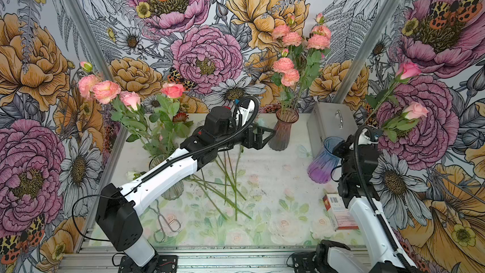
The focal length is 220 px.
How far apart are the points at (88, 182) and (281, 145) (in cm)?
89.2
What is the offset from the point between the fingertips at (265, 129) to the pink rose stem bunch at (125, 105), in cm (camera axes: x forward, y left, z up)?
-4.0, 44.2, 7.4
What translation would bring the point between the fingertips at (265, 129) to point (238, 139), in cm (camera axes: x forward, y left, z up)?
-7.2, 9.5, -3.0
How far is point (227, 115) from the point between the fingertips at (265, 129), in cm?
20.0
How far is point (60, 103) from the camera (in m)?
0.765
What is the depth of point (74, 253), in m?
0.829
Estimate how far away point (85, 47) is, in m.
0.910
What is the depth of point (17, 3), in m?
0.602
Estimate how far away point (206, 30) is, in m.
0.917
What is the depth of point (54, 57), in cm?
74.0
